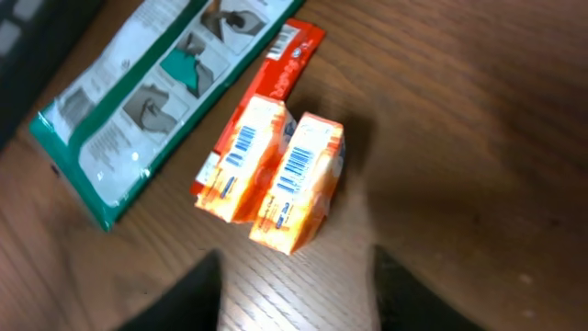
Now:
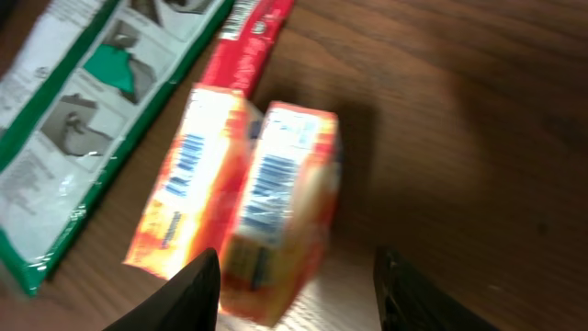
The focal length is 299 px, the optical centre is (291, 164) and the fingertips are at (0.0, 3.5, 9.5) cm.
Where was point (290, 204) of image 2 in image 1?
[308, 179]
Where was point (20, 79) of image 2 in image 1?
[109, 67]
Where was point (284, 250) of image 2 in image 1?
[300, 206]
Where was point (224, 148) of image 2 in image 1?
[268, 138]
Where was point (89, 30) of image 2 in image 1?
[165, 37]
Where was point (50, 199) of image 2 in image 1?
[127, 161]
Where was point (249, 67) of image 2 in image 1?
[285, 81]
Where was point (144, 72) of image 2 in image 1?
[206, 74]
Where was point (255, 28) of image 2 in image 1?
[293, 52]
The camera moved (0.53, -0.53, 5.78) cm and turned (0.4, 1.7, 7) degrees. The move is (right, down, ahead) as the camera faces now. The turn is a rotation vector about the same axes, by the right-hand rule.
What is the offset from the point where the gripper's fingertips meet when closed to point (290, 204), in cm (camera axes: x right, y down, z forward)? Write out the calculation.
Match in image 1: (308, 179)
Lens distortion: small
Corrected for the turn = (308, 179) rotated by (-0.4, -1.7, -7) degrees = (301, 179)
Parallax in y = 179 - 204 = -25 px
Pixels from centre = 179 - 164 = 15 px
Depth = (focal length * move down - pixels from centre * move ahead) / parallax = (299 * (-0.53) - 15 * 5.78) / (-25) = (-158.47 - 86.7) / (-25) = -245.17 / (-25) = 9.8 cm
Right of the camera = (x - centre x) * depth / focal length = (290 - 291) * 9.8 / 299 = 0.0 cm
Down from the camera = (y - centre y) * depth / focal length = (204 - 164) * 9.8 / 299 = 1.3 cm
From the fingertips = (right, down, depth) - fingertips = (0.0, 1.3, 9.8) - (0.0, 3.5, 9.5) = (0.0, -2.2, 0.3) cm
If I closed now, would that point be between the fingertips? no
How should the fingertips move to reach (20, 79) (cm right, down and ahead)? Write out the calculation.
Match in image 1: (109, 67)
Lens distortion: small
Corrected for the turn = (109, 67) rotated by (-0.4, -1.7, -7) degrees = (86, 91)
Parallax in x = 86 - 20 = 66 px
Pixels from centre = 86 - 291 = -205 px
Depth = (focal length * move right - pixels from centre * move ahead) / parallax = (299 * 0.53 - (-205) * 5.78) / 66 = (158.47 - (-1184.9)) / 66 = 1343.37 / 66 = 20.4 cm
Right of the camera ~ -18.7 cm
Down from the camera ~ -5.8 cm
From the fingertips = (right, down, depth) - fingertips = (-18.7, -5.8, 20.4) - (0.0, 3.5, 9.5) = (-18.7, -9.3, 10.9) cm
If I closed now, would that point be between the fingertips? no
